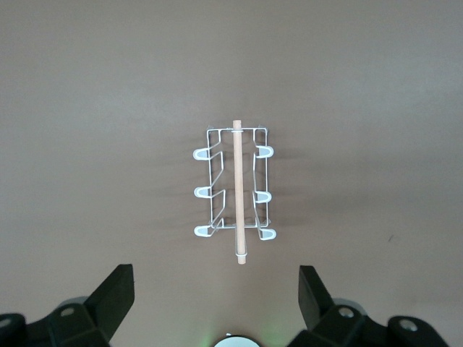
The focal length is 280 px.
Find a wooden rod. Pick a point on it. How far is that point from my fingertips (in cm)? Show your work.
Where the fingertips would meet: pixel (216, 282), depth ≈ 16.4 cm
Wooden rod: pixel (236, 123), depth ≈ 45.7 cm
Forward = object depth − fingertip depth = 45.7 − 16.4 = 29.3 cm
Right of the fingertips ≈ 1.5 cm
Down from the fingertips ≈ -14.9 cm
Straight-line distance = √(forward² + right² + down²) = √(29.3² + 1.5² + (-14.9)²) = 32.9 cm
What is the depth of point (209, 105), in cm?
62.8
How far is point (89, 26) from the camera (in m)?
0.603
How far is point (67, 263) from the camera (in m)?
0.695
